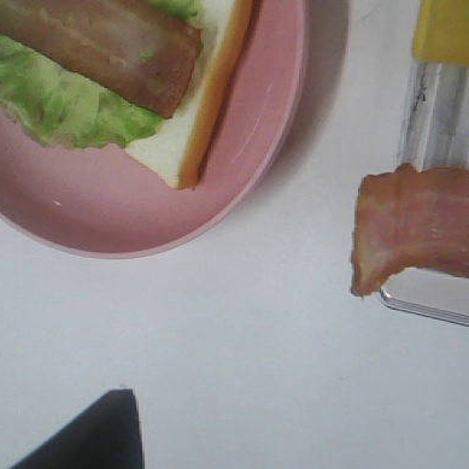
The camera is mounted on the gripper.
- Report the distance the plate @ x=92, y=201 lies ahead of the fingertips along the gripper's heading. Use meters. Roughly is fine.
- Approximately 0.21 m
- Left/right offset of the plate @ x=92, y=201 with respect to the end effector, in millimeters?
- Left 105 mm
